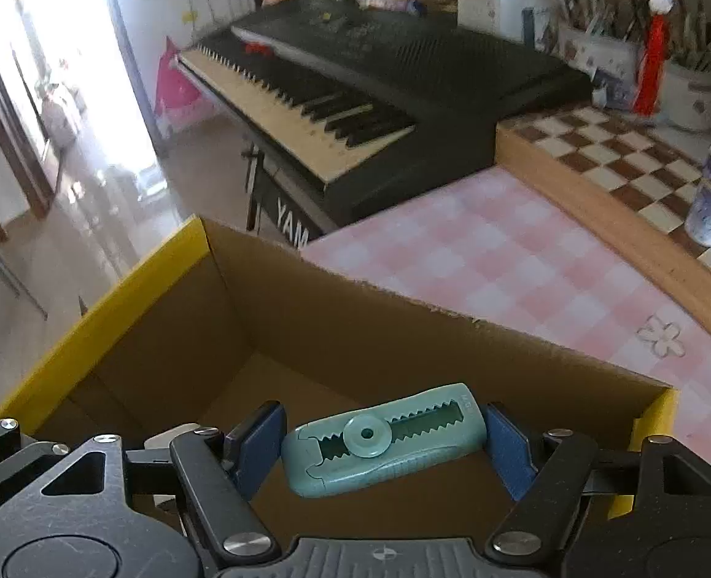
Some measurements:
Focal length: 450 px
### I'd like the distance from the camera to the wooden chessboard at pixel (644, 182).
About 31.8 cm

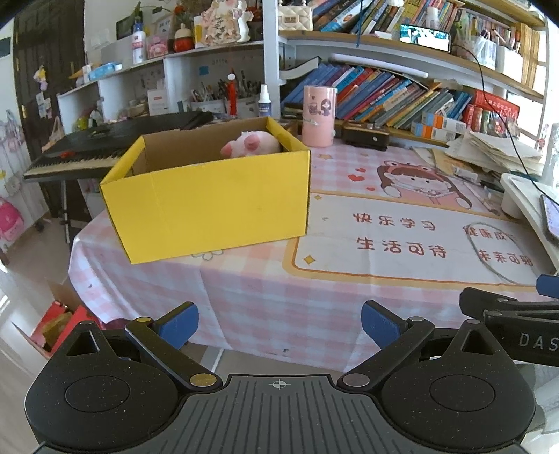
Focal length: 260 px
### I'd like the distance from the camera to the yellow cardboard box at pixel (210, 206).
About 27.4 cm

